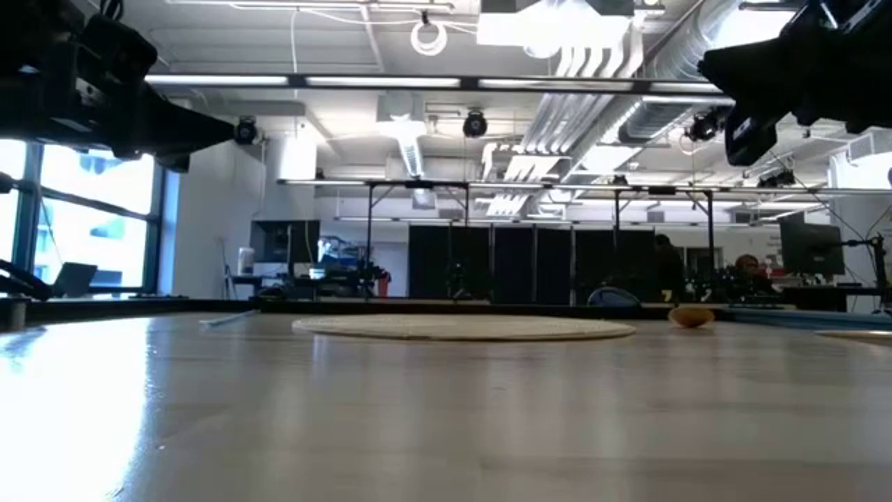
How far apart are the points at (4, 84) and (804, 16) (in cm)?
68.1
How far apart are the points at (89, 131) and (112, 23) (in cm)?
11.7
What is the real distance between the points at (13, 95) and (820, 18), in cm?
67.4
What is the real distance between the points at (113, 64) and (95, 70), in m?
0.018
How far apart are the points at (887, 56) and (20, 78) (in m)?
0.697
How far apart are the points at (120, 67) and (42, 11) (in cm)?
7.6
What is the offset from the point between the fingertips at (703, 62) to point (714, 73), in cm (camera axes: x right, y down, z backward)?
0.9, 1.0, 0.0
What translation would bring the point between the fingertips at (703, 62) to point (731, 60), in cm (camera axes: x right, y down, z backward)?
1.5, 0.4, 1.3
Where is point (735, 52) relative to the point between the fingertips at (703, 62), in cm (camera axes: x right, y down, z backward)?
2.0, -0.3, 1.1
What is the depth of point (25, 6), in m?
0.381
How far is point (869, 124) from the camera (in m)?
0.377
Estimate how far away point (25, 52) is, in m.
0.382
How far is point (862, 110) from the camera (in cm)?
36.6
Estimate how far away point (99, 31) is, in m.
0.380
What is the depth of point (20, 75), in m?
0.379
